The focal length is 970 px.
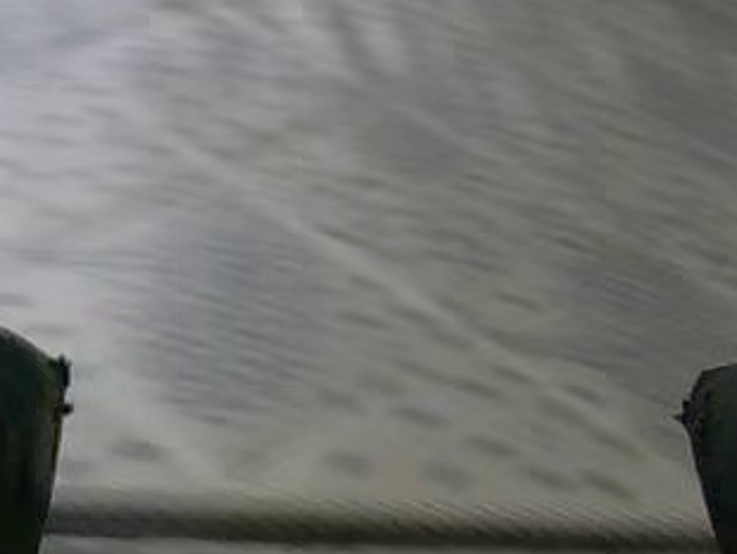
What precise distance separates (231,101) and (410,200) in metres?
0.084

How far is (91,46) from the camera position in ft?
1.269

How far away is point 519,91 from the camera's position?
0.438m

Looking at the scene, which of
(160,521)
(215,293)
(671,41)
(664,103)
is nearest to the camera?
(160,521)

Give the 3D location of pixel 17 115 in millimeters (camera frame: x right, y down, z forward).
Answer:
(-124, -57, 337)

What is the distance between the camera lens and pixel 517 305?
315mm

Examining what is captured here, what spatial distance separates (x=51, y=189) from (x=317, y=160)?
9.7 cm

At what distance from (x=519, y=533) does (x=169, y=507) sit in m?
0.088

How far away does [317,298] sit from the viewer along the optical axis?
29.6 centimetres

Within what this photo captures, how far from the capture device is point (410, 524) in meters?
0.238

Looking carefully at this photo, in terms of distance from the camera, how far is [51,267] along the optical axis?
279mm

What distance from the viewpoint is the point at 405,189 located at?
355mm

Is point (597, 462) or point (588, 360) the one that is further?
point (588, 360)

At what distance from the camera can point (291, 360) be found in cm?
27.1

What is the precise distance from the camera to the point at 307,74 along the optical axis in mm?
406

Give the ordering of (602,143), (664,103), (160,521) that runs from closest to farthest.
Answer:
(160,521)
(602,143)
(664,103)

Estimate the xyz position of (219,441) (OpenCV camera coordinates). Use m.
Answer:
(-0.038, 0.042, 0.242)

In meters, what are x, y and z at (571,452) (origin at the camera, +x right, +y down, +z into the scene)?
(0.056, 0.049, 0.269)

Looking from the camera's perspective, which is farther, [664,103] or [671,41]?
[671,41]

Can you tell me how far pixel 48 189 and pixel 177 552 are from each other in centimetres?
14.1

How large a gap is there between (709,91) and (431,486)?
1.040 ft

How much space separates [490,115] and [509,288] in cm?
11.8

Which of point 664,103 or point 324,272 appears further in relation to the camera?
point 664,103
